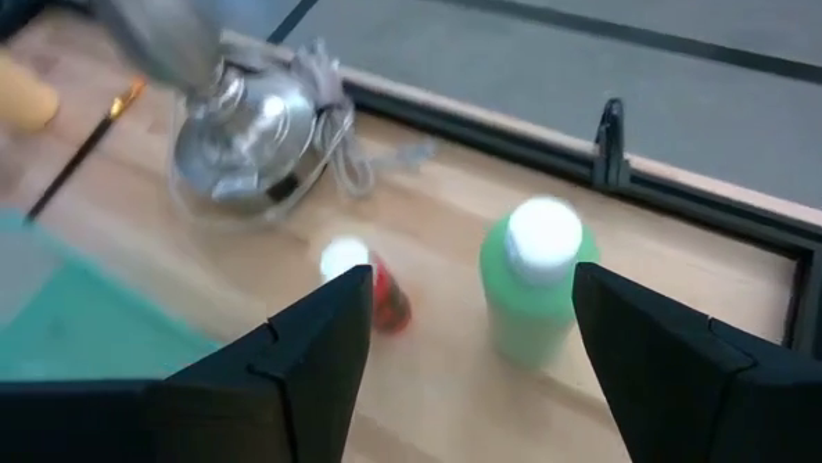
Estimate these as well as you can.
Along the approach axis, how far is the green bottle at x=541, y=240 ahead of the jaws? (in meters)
Approx. 0.053 metres
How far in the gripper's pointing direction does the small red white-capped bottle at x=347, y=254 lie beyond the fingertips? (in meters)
Approx. 0.121 metres
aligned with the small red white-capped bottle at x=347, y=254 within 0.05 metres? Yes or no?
No
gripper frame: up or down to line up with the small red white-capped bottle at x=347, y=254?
Down
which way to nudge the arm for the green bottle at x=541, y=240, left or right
Right
